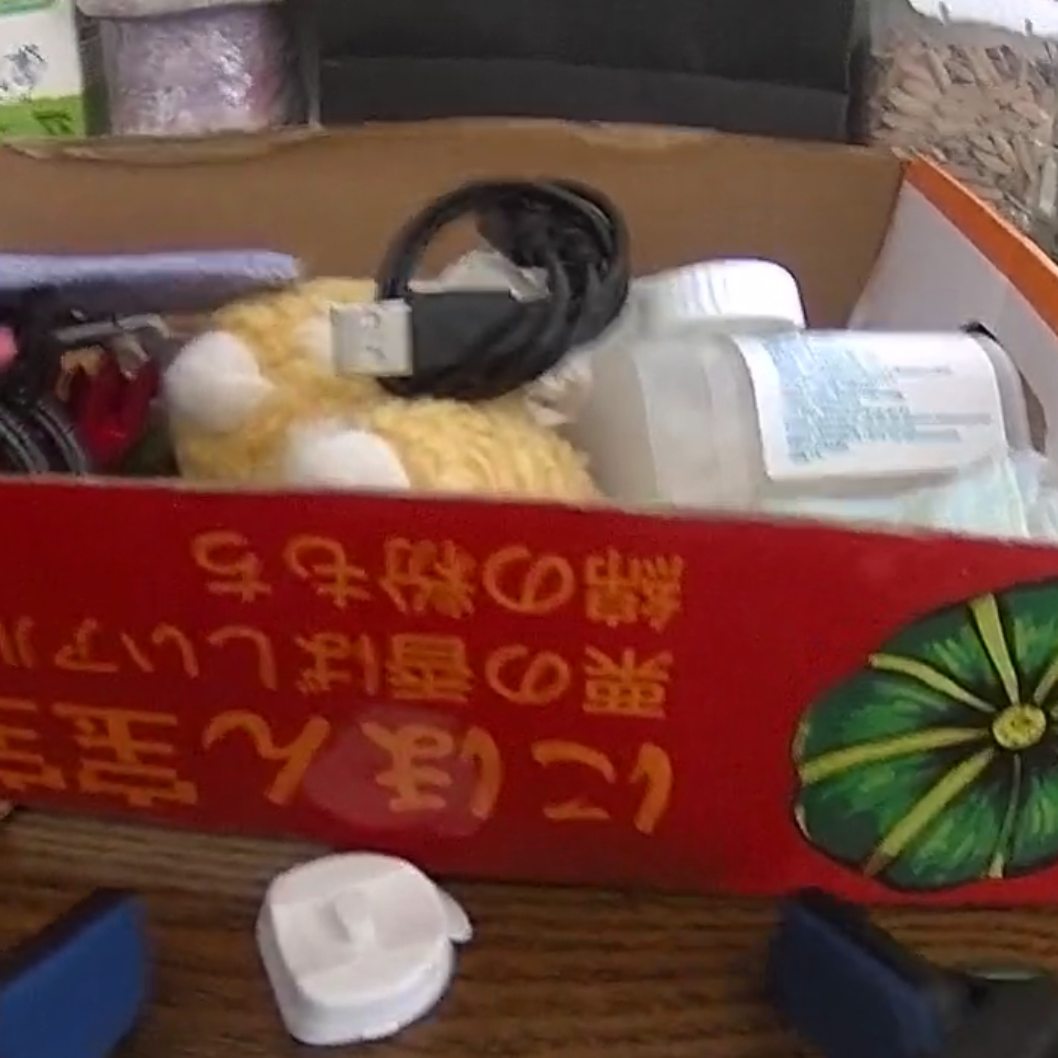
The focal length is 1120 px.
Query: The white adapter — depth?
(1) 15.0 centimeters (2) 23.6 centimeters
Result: (1)
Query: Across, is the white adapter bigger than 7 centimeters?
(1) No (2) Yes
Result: (1)
